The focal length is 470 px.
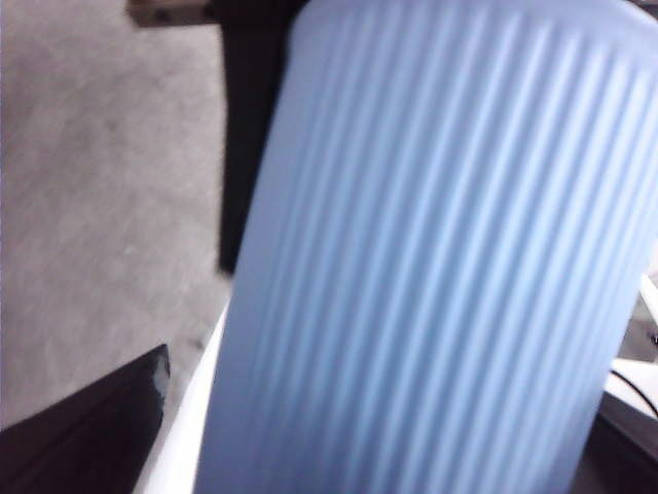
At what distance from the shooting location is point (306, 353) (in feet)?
0.218

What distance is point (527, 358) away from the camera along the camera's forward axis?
0.213 feet

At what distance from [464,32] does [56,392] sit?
239 mm

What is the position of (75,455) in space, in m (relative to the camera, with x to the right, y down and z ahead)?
(-0.046, 0.036, 0.080)

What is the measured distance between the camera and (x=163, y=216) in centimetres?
32.0

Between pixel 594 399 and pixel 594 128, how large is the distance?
42 millimetres

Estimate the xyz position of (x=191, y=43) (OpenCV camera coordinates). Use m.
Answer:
(-0.145, -0.195, 0.453)

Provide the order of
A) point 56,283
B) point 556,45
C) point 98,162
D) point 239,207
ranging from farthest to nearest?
point 98,162 → point 56,283 → point 239,207 → point 556,45

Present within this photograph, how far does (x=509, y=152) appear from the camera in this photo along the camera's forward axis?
2.37 inches

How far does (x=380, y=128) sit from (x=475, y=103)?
0.013m

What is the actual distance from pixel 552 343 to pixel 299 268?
3.7cm

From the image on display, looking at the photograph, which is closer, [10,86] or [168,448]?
[168,448]

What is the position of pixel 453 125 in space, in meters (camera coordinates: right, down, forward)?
(0.014, -0.016, 0.061)

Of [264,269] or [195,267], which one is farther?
[195,267]

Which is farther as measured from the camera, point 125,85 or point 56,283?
point 125,85

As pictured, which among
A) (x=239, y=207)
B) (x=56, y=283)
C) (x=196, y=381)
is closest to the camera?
(x=239, y=207)

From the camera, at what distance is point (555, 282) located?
6.3 centimetres

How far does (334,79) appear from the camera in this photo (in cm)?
6.7

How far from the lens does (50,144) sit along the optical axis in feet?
0.938

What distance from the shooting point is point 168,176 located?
34.2cm

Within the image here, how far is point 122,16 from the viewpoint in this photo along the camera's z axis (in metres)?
0.397

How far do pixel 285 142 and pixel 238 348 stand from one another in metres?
0.033

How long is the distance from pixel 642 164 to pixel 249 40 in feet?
0.221
